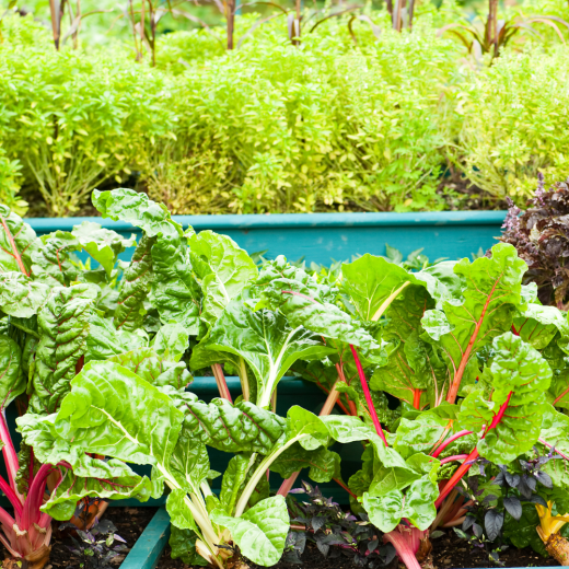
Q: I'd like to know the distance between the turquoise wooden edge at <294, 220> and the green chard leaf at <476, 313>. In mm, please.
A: Around 740 mm, point to point.
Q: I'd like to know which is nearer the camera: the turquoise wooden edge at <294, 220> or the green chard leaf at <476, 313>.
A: The green chard leaf, it seems.
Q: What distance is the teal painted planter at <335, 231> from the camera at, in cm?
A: I'd say 214.2 cm.
